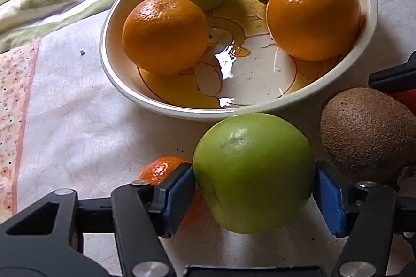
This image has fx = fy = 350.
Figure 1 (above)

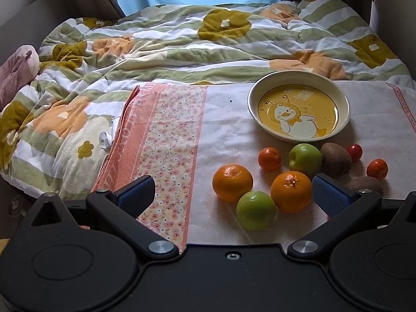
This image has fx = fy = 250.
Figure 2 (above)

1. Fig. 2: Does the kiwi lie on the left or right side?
right
